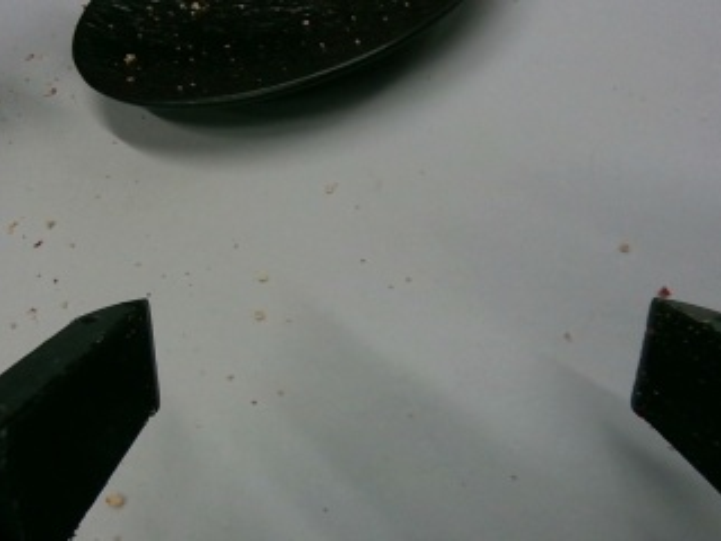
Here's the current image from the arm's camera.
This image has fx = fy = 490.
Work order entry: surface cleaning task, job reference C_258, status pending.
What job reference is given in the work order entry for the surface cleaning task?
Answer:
Job reference C_258
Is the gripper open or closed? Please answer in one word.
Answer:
Open
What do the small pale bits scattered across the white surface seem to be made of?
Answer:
They appear to be crumbs of some dry, brittle material, possibly food.
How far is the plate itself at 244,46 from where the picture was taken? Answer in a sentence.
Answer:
Its depth is about 0.219 meters.
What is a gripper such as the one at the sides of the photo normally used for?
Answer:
It is normally used for grasping and moving objects.
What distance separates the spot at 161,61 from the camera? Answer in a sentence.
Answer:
It's about 0.218 meters away.
